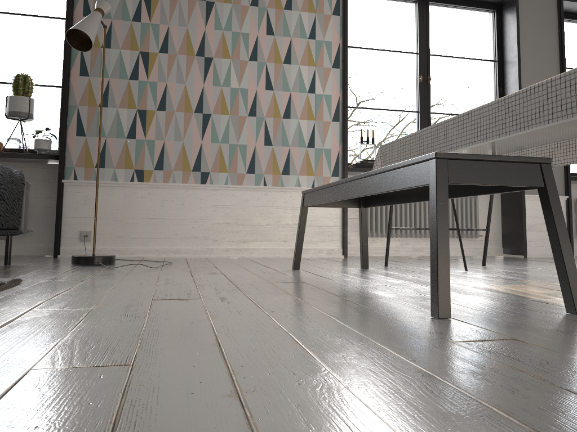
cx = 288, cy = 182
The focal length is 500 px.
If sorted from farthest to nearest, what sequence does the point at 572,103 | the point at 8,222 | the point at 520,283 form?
the point at 8,222 → the point at 520,283 → the point at 572,103

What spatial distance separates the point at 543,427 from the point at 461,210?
14.7ft

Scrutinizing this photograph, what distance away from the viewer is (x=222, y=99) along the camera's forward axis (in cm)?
422

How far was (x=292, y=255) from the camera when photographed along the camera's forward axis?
4196 mm

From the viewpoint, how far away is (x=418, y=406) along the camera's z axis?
0.65 metres

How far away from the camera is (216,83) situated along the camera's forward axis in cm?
422

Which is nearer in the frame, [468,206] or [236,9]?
[236,9]

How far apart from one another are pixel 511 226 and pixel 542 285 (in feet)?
9.47

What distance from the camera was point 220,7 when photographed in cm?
428

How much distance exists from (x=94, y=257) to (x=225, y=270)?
0.86 metres

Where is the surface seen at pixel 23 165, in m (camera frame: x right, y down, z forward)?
(-2.17, -0.14, 4.08)

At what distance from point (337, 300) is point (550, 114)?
1.00 metres

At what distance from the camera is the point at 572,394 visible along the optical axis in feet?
2.33

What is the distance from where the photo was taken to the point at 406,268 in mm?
3139

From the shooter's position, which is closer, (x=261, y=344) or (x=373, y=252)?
(x=261, y=344)

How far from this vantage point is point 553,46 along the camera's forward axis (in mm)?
5020

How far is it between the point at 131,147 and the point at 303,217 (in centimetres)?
183

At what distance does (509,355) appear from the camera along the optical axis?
0.94 metres

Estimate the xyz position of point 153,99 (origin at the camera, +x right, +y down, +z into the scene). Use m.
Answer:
(-1.11, -0.68, 4.09)

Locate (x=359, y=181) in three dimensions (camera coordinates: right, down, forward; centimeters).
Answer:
(29, 0, 201)

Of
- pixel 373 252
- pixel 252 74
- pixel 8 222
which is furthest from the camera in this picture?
pixel 373 252

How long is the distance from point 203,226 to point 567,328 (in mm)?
3183

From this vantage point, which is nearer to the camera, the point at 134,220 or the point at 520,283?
the point at 520,283
